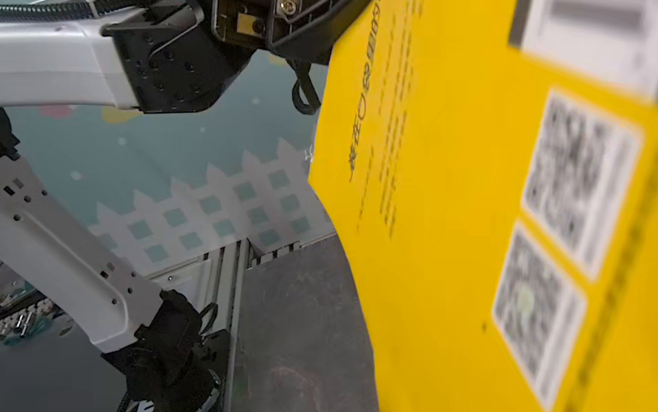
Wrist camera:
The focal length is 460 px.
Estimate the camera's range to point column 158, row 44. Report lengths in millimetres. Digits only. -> 305
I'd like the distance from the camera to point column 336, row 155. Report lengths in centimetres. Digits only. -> 20.2
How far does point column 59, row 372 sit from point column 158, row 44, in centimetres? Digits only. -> 63.7
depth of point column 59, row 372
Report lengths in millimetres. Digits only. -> 786
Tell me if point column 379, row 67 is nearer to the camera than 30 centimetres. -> yes
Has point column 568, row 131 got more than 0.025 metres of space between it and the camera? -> yes
